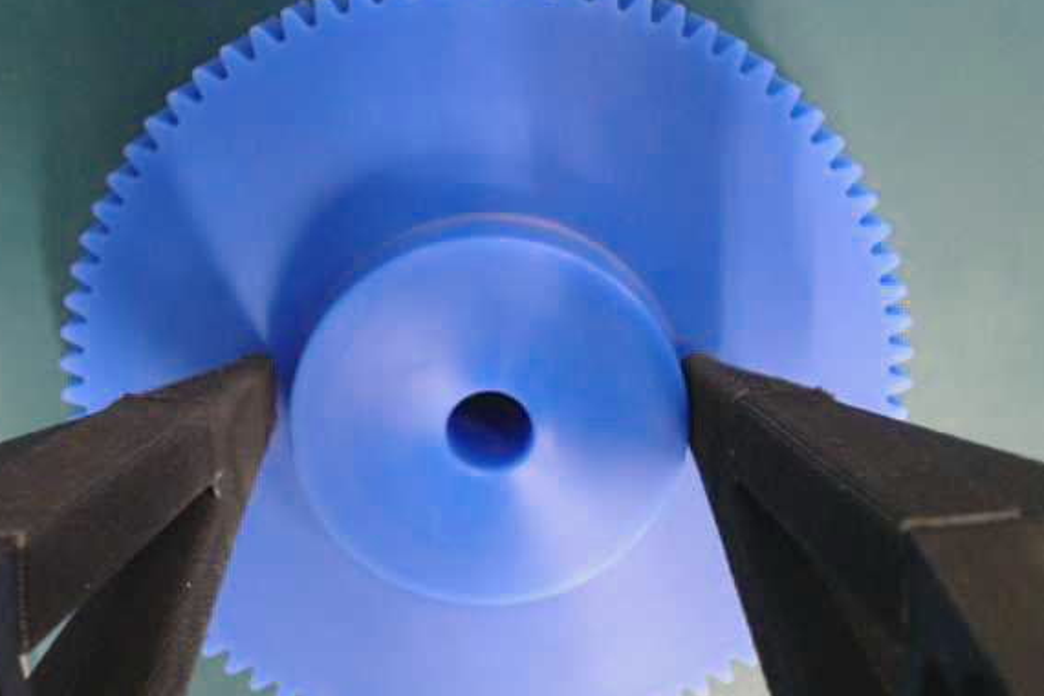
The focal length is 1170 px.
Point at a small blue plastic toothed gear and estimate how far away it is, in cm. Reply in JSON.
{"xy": [478, 200], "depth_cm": 16.2}
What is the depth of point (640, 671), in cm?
18.6
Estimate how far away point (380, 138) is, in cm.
15.9
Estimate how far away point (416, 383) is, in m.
0.164
